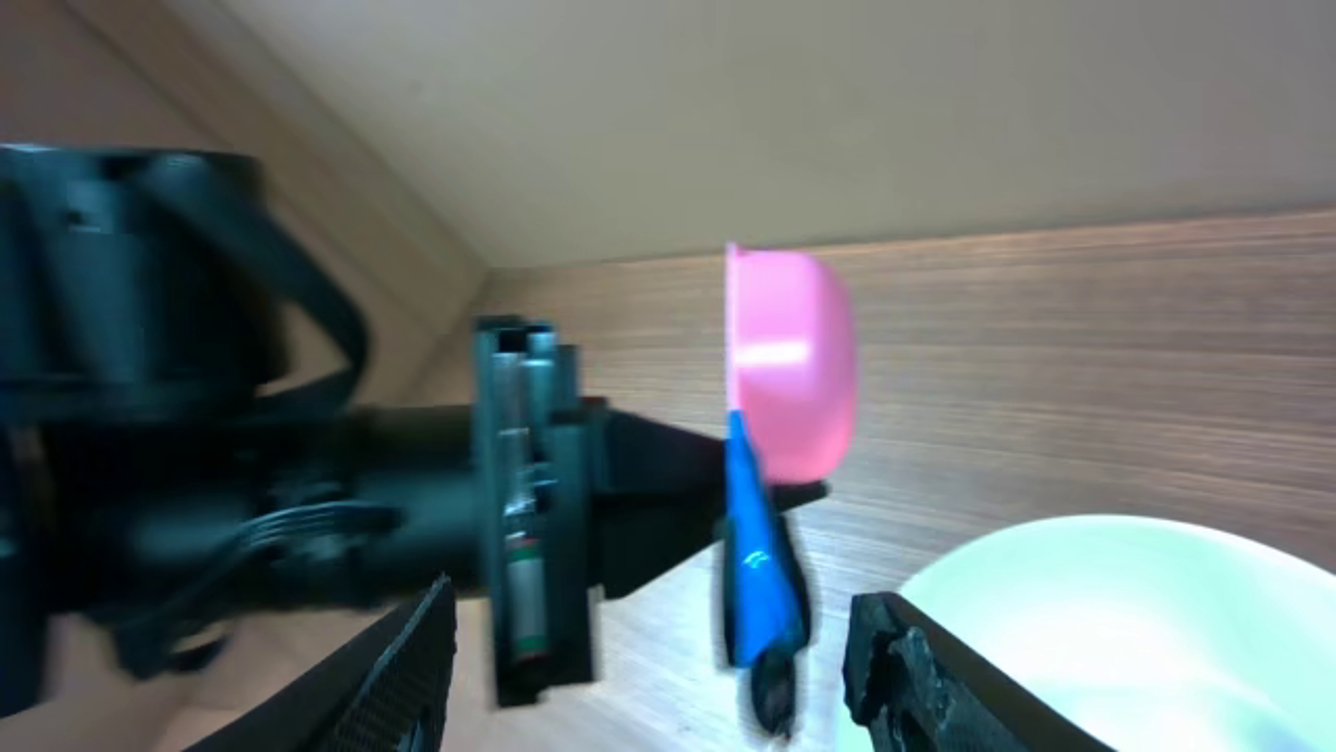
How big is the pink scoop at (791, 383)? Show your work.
Actual size ~ 6.6 cm
Opposite edges: (791, 251), (791, 483)
Apparent size = 483 - 251 = 232 px
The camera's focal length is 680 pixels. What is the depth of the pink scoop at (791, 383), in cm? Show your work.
Depth = focal length * actual size / apparent size = 680 * 6.6 / 232 = 19.3 cm
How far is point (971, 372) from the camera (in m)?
0.407
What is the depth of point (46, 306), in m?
0.149
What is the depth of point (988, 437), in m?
0.376
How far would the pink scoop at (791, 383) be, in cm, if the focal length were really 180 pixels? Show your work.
Depth = focal length * actual size / apparent size = 180 * 6.6 / 232 = 5.1 cm
